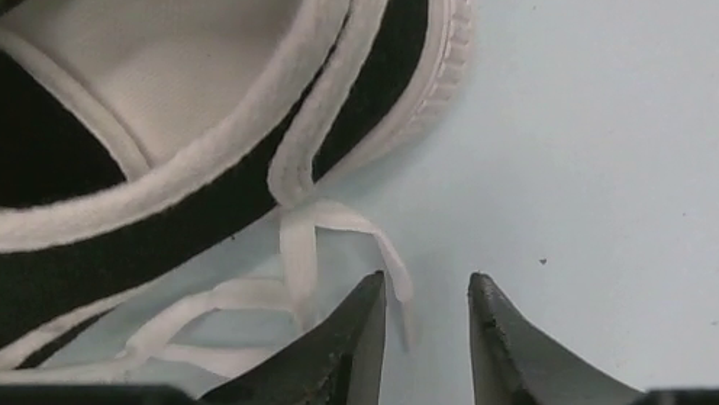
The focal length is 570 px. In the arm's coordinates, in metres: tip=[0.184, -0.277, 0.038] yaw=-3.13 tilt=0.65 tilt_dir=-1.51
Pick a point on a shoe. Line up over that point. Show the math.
Shoe: at (193, 45)
Spot straight below the gripper: (429, 259)
Gap right in the image ≈ -0.052 m
Gap up in the image ≈ 0.062 m
Image right, in the arm's axes = (cos(yaw), sin(yaw)) = (cos(-3.13), sin(-3.13)) = (-1.000, -0.012)
Image up, in the arm's axes = (-sin(yaw), cos(yaw)) = (0.012, -1.000)
Move = gap right · image right + gap up · image up = -0.052 · (-1.000, -0.012) + 0.062 · (0.012, -1.000) = (0.053, -0.061) m
New position = tip + move = (0.184, -0.277) + (0.053, -0.061) = (0.237, -0.338) m
Length of the move = √(0.053² + (-0.061)²) = 0.081 m
Lined up before the move (within 0.02 m)? 0.081 ≥ 0.02, so no
